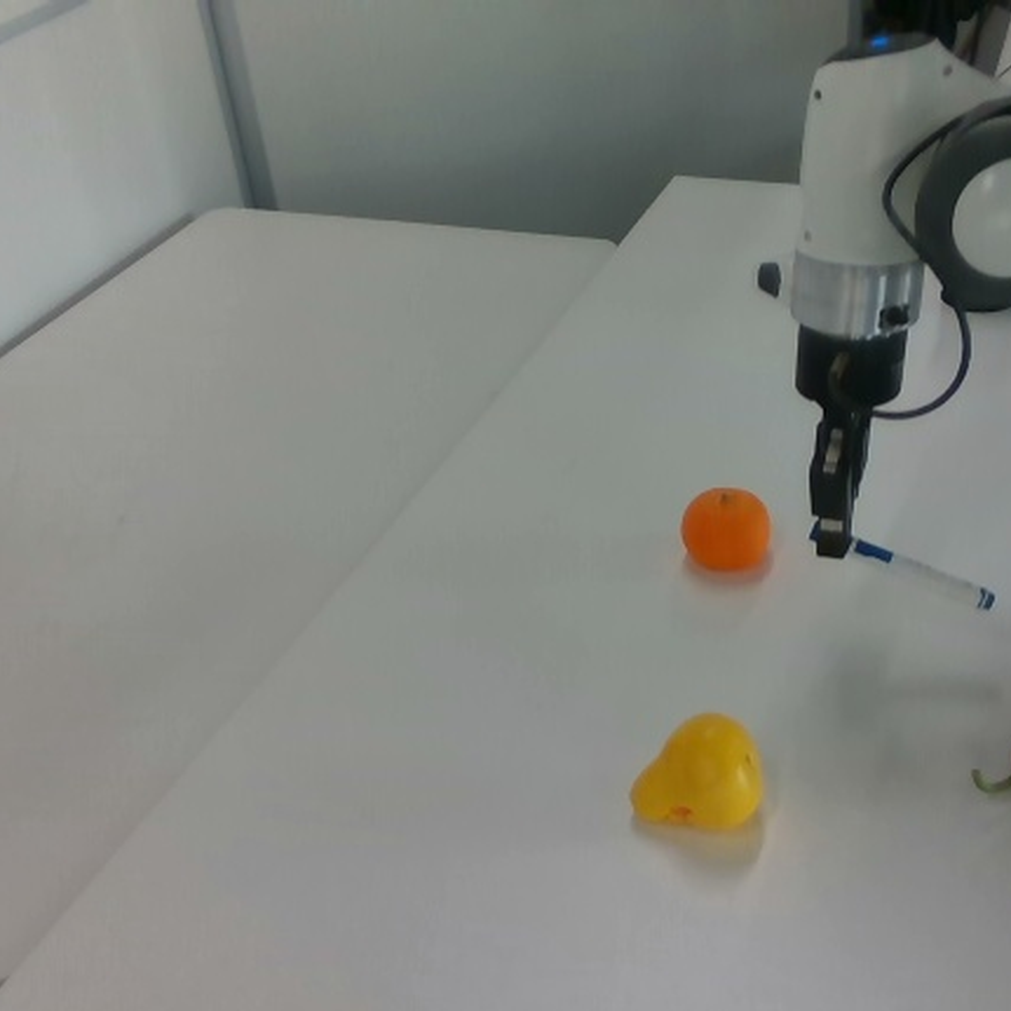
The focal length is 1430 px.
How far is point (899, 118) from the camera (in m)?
0.881
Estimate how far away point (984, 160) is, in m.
0.805
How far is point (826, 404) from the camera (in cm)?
98.2
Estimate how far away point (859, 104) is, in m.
0.880
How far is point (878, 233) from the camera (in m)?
0.916
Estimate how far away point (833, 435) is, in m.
0.988
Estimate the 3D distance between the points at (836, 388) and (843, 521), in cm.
11.4
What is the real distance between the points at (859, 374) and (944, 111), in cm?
17.5
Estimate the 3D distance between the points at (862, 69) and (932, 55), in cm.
4.5
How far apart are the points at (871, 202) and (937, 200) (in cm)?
8.3
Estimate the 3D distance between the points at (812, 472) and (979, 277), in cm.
19.3
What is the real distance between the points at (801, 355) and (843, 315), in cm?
5.4
